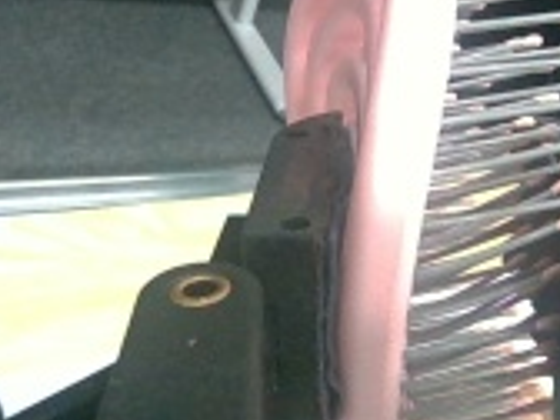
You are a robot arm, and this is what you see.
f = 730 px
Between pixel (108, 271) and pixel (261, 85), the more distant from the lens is pixel (261, 85).
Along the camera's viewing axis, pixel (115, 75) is 149 cm out.
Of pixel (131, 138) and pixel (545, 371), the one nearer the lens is pixel (545, 371).
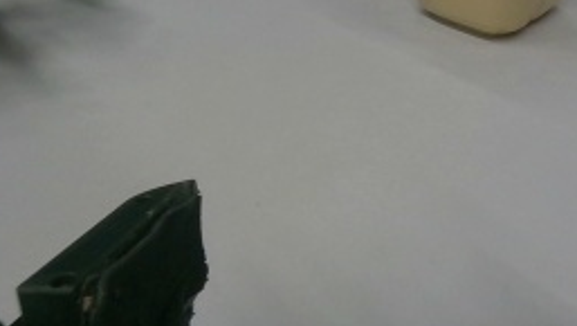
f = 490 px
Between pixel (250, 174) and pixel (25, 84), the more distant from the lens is pixel (25, 84).
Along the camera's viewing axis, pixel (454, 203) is 21 cm out.
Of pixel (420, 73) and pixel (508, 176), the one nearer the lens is pixel (508, 176).
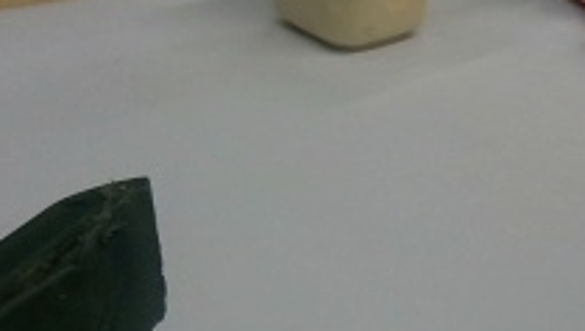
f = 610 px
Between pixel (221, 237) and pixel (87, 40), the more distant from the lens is pixel (87, 40).
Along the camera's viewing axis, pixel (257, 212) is 24 cm out.
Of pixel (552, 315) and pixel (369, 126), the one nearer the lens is pixel (552, 315).
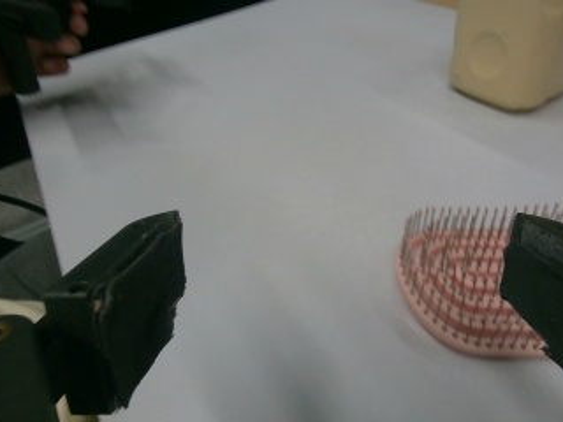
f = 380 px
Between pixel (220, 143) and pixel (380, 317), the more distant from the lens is pixel (220, 143).
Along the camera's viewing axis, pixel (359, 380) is 16 cm out.
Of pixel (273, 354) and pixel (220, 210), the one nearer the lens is pixel (273, 354).
